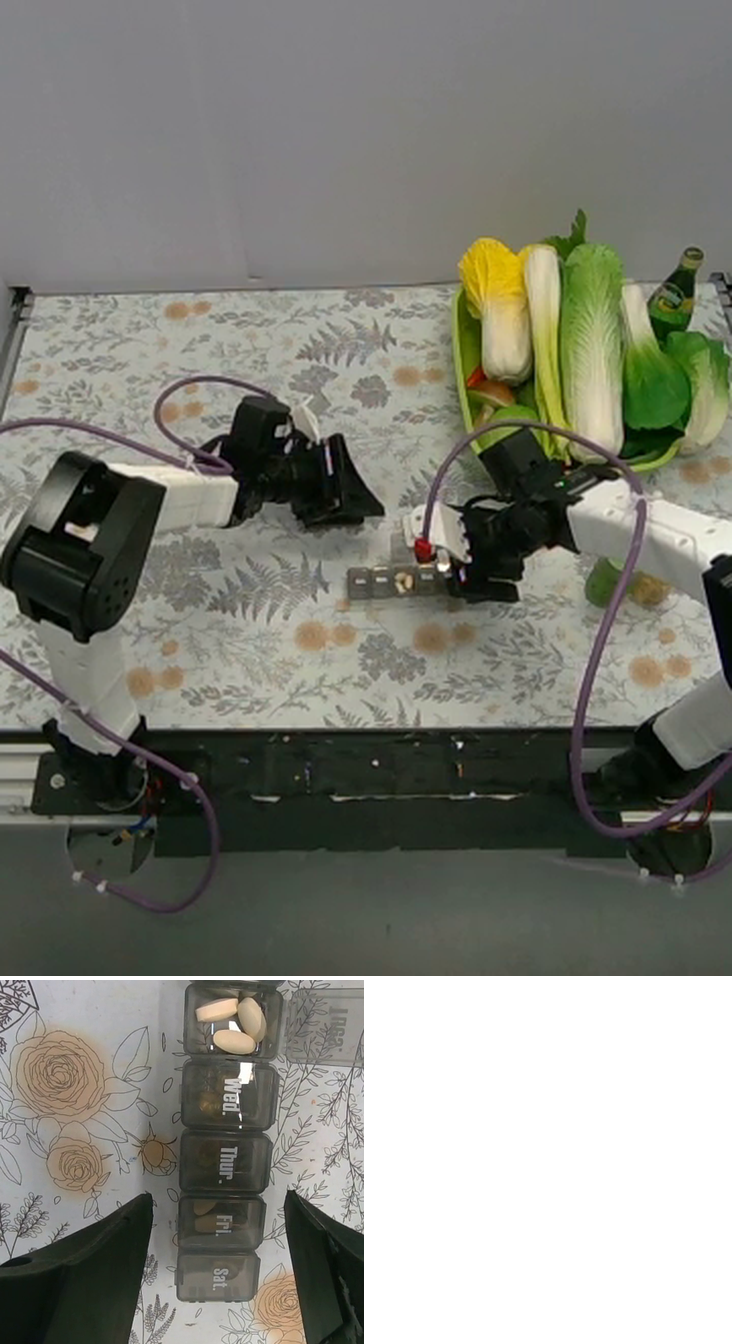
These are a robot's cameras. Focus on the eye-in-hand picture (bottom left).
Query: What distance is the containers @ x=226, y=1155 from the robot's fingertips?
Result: 0.024 meters
